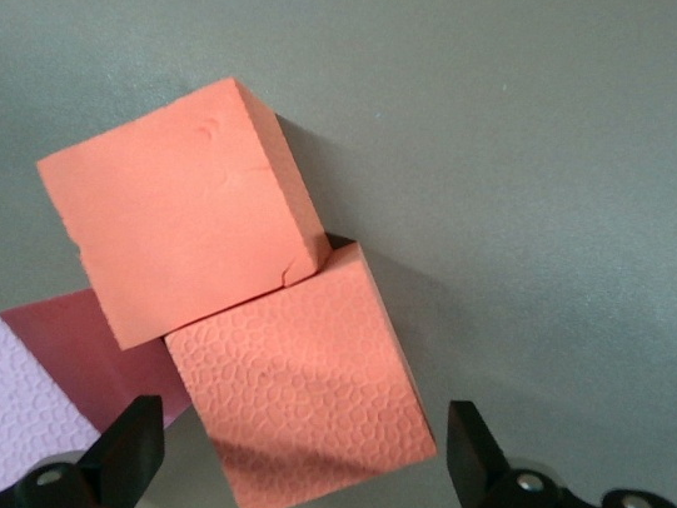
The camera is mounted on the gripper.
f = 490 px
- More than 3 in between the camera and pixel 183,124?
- Yep.
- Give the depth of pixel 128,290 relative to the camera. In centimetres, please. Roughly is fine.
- 14 cm.
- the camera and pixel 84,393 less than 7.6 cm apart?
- Nope.
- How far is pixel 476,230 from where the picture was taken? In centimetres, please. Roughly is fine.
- 19 cm.
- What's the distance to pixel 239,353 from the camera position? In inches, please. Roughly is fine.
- 5 in.
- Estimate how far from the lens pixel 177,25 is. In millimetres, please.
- 185 mm.
